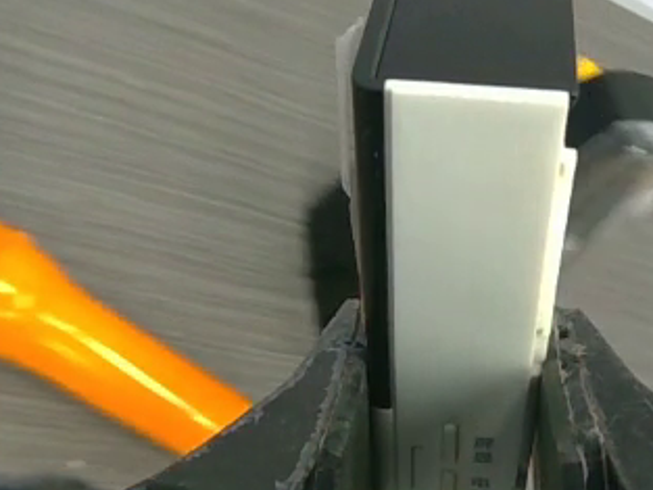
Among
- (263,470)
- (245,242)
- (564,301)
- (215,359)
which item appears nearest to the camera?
(263,470)

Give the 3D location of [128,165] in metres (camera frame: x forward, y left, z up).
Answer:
(0.447, 0.091, 0.038)

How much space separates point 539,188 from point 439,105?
0.014m

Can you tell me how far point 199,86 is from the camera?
0.483 metres

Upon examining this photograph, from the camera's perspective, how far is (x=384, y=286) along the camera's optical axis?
4.08 inches

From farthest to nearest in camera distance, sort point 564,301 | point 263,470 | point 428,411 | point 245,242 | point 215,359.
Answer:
1. point 564,301
2. point 245,242
3. point 215,359
4. point 428,411
5. point 263,470

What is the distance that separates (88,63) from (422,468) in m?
0.378

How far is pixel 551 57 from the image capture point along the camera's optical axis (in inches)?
3.54

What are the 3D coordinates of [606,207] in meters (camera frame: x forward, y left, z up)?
(0.349, -0.112, 0.015)

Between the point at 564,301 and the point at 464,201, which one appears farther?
the point at 564,301

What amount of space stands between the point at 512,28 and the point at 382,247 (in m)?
0.028

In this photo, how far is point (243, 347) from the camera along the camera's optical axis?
1.423 ft

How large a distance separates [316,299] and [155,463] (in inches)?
4.41

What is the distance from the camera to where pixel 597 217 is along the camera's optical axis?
35.5cm

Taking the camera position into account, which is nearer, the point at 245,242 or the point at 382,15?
the point at 382,15

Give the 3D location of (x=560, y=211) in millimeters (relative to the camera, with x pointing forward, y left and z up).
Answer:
(95, -25, 4)

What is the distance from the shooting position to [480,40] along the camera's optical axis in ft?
0.300

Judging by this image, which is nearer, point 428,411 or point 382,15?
point 382,15

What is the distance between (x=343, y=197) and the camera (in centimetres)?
49.2

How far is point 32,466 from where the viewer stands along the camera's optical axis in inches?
14.81

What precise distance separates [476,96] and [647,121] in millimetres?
256

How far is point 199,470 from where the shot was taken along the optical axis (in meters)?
0.085

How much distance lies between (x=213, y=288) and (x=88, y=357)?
3.41 inches
